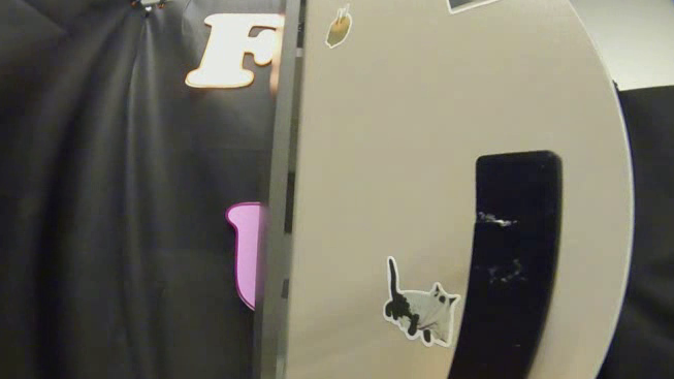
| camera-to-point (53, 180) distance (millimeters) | 509 |
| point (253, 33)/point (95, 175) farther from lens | point (253, 33) |
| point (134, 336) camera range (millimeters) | 656 |
